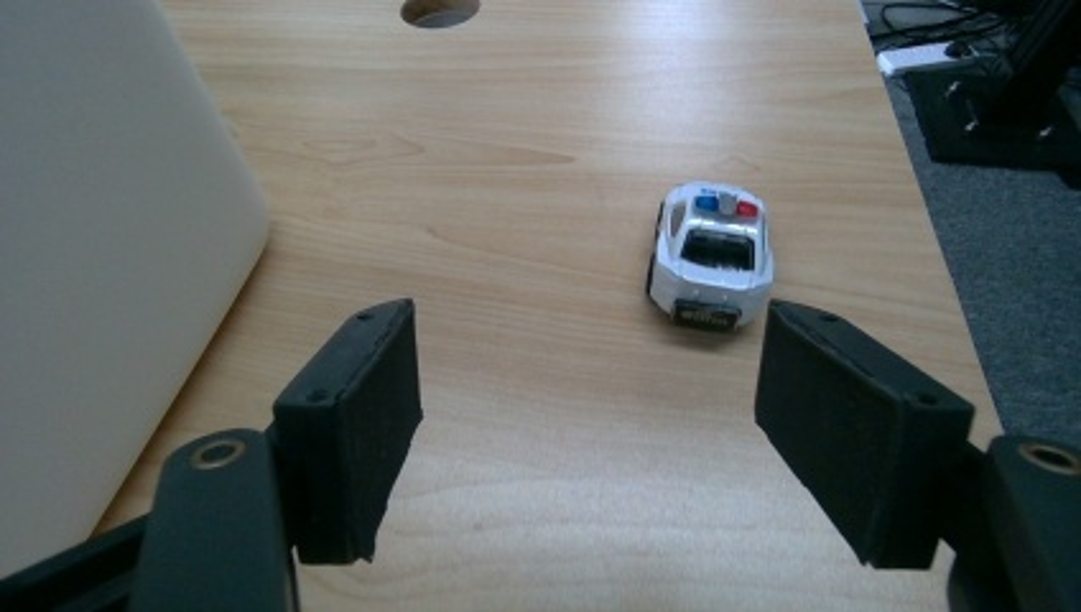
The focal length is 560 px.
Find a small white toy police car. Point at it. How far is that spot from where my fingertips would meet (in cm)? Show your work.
Where the fingertips would meet: at (583, 337), depth: about 11.2 cm
Small white toy police car: at (710, 263), depth: about 18.9 cm
Forward = object depth - fingertip depth = 18.9 - 11.2 = 7.7 cm
Right of the fingertips: about 4.9 cm
Down from the fingertips: about -2.1 cm
Straight-line distance = sqrt(forward^2 + right^2 + down^2) = sqrt(7.7^2 + 4.9^2 + (-2.1)^2) = 9.4 cm
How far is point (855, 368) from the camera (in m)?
0.076
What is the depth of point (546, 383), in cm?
19.3
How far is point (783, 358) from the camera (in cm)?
9.3
